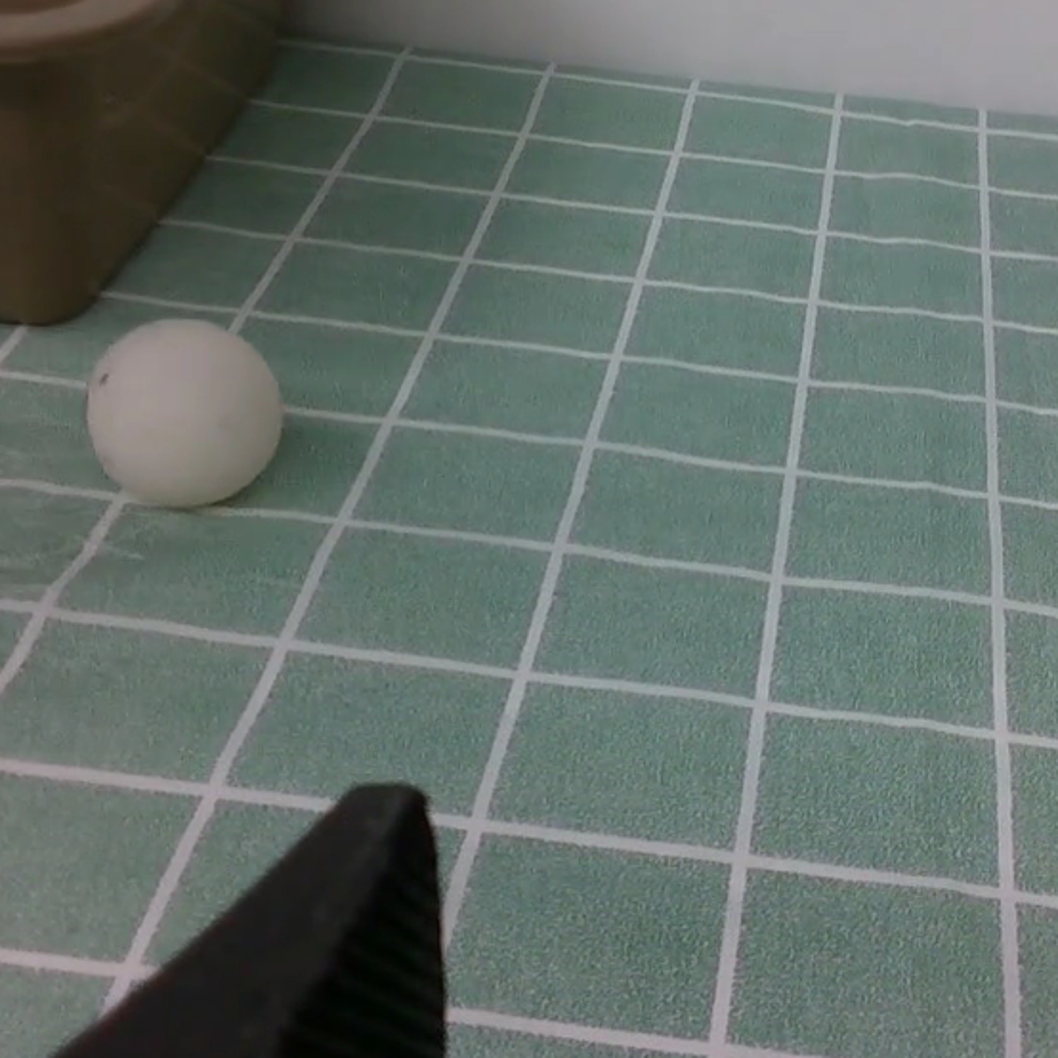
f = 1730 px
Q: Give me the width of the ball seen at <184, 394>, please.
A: Approximately 3.9 centimeters
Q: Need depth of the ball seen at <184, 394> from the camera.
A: Approximately 35.7 centimeters
